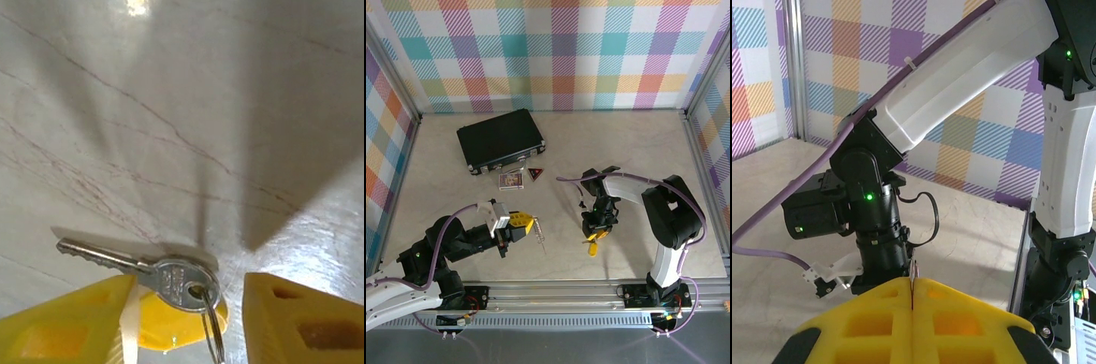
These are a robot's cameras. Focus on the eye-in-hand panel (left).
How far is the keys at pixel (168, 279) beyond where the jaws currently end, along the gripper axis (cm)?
0.8 centimetres.
